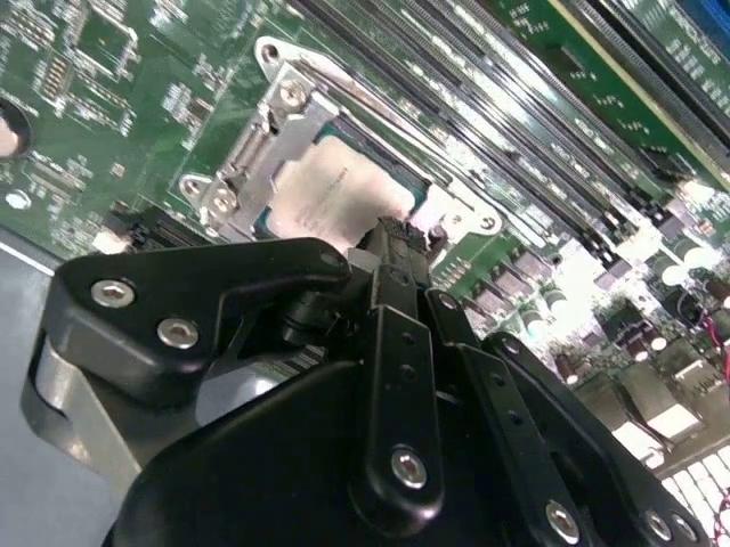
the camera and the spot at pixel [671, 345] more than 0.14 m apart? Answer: yep
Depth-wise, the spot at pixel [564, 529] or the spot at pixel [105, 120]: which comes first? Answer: the spot at pixel [564, 529]
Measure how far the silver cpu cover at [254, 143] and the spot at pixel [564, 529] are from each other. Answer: 0.134 m
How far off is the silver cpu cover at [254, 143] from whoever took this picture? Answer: 0.151 m
